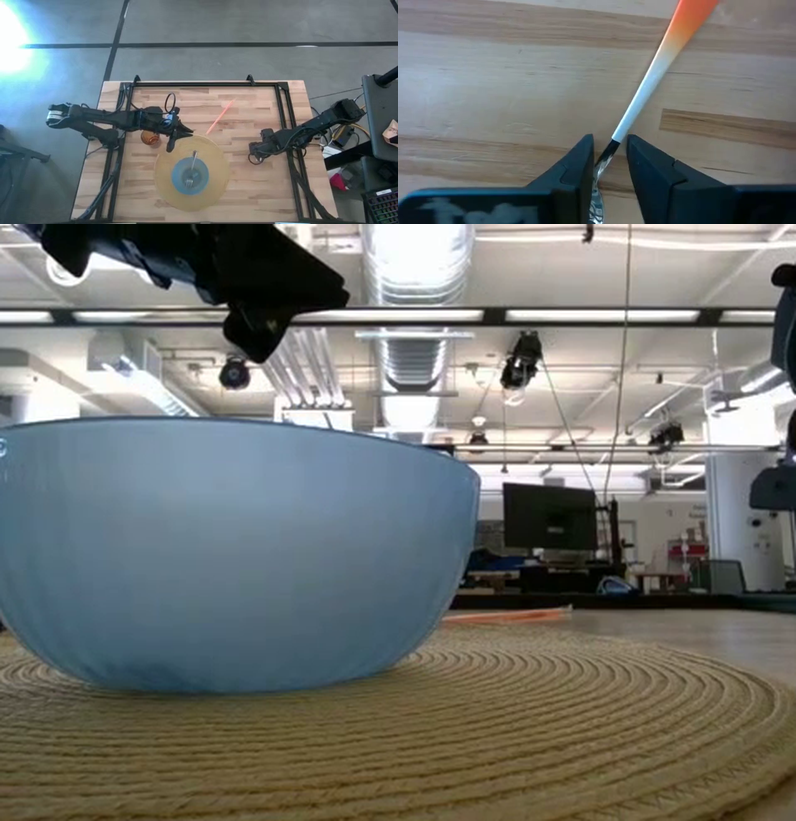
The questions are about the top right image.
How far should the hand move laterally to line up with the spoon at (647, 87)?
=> Close to 1.5 cm right.
